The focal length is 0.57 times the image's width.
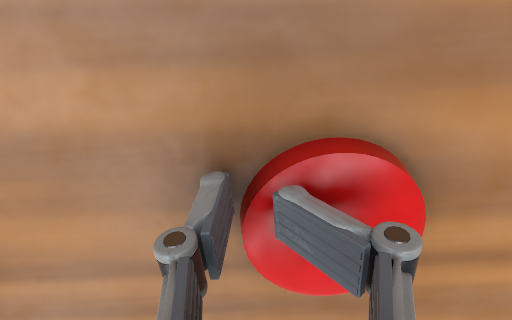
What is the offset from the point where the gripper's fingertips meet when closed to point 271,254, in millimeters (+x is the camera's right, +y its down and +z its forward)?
(1, 25, 12)

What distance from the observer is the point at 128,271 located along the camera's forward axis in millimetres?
178

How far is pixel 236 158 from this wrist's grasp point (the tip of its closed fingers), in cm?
2.9

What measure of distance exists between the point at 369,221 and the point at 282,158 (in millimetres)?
50

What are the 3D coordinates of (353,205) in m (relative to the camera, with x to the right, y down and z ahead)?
(0.044, 0.021, 0.133)

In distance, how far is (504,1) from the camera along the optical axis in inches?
4.51

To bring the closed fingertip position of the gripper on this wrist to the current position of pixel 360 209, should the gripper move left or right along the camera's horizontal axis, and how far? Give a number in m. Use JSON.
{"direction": "right", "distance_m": 0.040}

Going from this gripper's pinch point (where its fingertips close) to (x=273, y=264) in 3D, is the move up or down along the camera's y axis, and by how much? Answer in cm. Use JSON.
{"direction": "down", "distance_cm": 3.1}

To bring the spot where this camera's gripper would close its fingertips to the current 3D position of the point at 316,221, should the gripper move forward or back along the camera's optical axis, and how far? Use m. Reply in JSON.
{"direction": "back", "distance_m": 0.028}

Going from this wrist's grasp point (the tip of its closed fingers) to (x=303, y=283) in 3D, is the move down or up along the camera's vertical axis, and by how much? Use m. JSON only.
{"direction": "down", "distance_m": 0.044}

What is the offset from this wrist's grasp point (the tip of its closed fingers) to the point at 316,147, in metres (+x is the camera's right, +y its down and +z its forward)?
(0.021, -0.027, 0.001)

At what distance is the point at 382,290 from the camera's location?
0.258 ft

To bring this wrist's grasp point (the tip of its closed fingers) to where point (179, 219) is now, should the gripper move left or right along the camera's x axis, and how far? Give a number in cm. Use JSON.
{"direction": "left", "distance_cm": 4.9}

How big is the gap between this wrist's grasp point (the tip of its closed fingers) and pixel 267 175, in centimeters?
1.5

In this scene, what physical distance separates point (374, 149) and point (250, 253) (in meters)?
0.080

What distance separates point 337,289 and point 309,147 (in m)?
0.081

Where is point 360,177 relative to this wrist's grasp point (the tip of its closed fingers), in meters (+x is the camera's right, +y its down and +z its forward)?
(0.038, -0.014, -0.006)

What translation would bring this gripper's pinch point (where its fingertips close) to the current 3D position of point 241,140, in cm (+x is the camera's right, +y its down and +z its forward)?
(-1.4, -3.1, 0.5)

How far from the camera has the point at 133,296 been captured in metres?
0.189

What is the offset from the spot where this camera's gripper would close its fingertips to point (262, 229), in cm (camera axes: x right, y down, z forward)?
(-0.4, 1.2, 0.6)
